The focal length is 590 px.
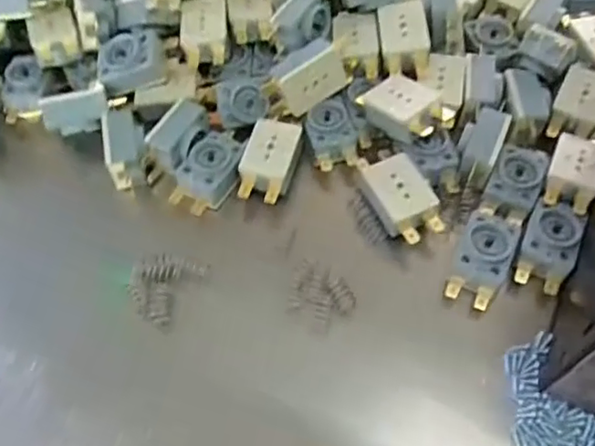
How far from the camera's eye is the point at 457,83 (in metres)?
0.344

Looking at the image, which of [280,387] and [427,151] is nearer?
[427,151]

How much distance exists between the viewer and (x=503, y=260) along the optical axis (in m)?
0.294

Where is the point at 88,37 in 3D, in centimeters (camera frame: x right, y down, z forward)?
(-12.8, -11.4, 36.4)

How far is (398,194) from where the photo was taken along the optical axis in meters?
0.311

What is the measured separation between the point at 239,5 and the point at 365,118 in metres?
0.109

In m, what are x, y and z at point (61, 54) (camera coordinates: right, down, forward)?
(-0.142, -0.102, 0.359)

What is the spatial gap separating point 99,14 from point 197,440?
0.998ft

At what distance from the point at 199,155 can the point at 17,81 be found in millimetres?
132

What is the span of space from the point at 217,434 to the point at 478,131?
0.285m

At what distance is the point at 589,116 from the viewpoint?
1.104ft

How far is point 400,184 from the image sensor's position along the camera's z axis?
314mm

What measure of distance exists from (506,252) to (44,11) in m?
0.312

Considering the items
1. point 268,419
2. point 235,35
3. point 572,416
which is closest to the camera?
point 572,416

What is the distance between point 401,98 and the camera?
12.66 inches

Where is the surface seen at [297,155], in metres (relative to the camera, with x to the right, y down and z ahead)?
(0.000, -0.038, 0.337)

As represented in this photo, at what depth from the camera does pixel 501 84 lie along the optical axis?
0.345m

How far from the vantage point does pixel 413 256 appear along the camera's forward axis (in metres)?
0.336

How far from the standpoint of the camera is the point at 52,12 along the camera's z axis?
0.378m

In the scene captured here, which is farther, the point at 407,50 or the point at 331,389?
the point at 331,389

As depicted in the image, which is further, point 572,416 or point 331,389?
point 331,389

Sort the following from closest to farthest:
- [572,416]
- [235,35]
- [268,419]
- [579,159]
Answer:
[572,416] < [579,159] < [235,35] < [268,419]

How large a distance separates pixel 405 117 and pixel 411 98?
18 millimetres
